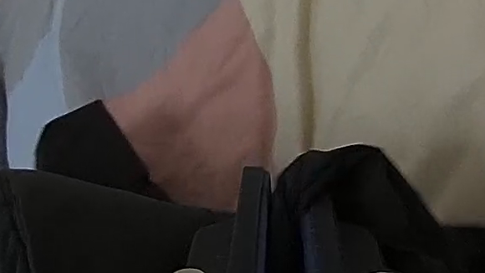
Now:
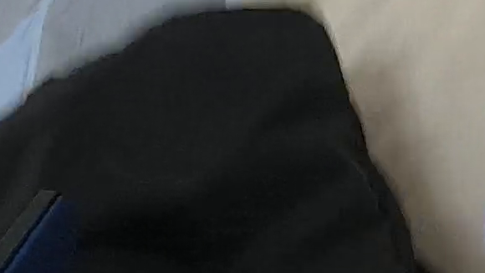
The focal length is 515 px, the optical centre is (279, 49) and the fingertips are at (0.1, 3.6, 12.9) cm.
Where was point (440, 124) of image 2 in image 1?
[482, 70]
